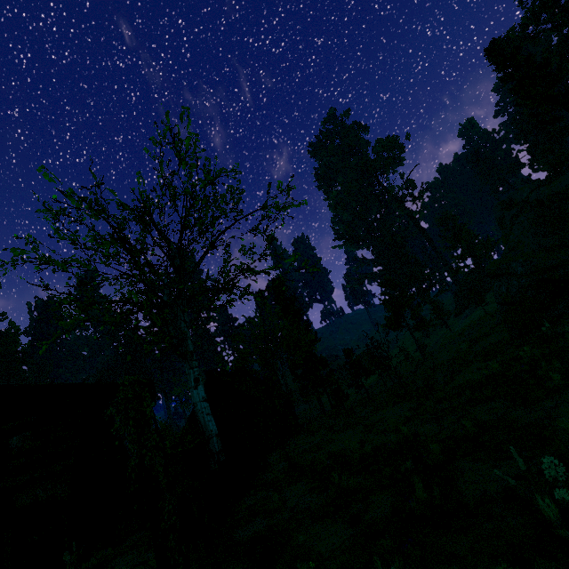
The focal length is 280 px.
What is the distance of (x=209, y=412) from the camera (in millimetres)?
11859

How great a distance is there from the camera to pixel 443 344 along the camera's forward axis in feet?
110

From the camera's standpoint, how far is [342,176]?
73938 mm

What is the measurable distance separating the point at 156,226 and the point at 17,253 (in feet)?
21.3

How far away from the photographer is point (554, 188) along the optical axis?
2514 centimetres

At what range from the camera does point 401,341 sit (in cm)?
7194

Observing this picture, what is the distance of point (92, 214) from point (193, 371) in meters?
7.83

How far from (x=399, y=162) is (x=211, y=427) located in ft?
225

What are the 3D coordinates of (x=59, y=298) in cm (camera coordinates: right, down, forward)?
(-1021, 62, 1288)

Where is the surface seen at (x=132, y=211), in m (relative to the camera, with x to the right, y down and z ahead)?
(-7.74, -3.75, 14.53)

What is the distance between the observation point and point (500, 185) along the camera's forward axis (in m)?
65.4

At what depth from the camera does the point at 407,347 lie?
64.1 m

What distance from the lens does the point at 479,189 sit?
69.3m

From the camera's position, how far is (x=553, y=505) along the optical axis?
2803 mm

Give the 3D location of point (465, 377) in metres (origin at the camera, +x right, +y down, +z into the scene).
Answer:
(9.39, 4.82, 14.77)

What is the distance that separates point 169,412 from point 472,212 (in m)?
93.1
